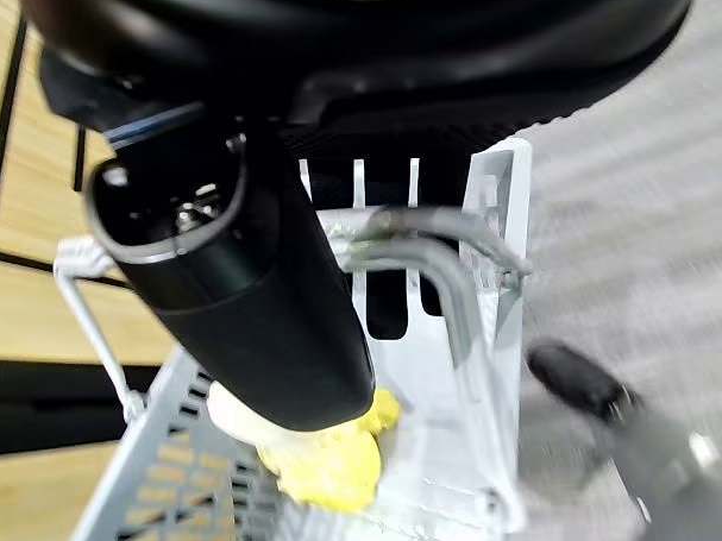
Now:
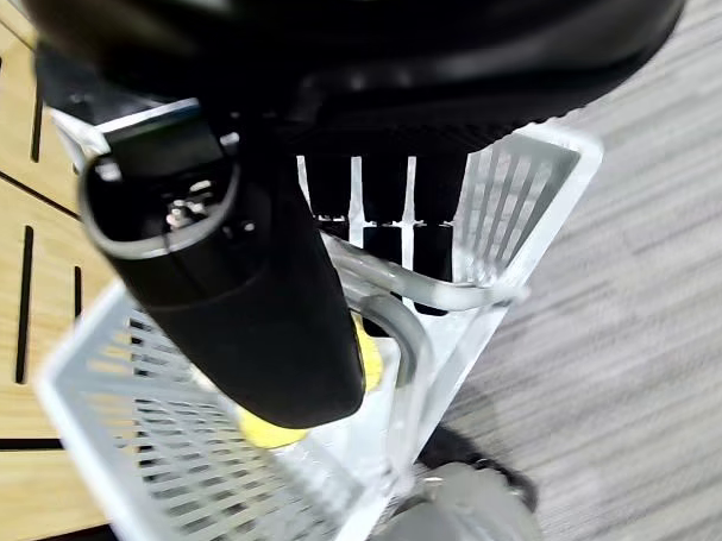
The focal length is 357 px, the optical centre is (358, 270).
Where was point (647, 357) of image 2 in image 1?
out of view
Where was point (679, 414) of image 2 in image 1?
out of view
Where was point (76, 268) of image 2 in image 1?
hidden
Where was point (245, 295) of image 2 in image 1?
on the gripper
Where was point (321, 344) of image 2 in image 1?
on the gripper
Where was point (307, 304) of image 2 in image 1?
on the gripper
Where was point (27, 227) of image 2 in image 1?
hidden
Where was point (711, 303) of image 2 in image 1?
out of view
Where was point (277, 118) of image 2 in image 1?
on the gripper
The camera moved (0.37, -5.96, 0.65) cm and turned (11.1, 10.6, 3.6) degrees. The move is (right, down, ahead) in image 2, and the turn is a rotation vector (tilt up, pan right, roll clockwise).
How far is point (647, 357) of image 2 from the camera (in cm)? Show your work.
Match in image 1: out of view, so can't triangulate
Depth by eye: about 54.7 cm
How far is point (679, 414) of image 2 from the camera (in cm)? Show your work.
Match in image 1: out of view, so can't triangulate
Depth by eye: about 51.0 cm
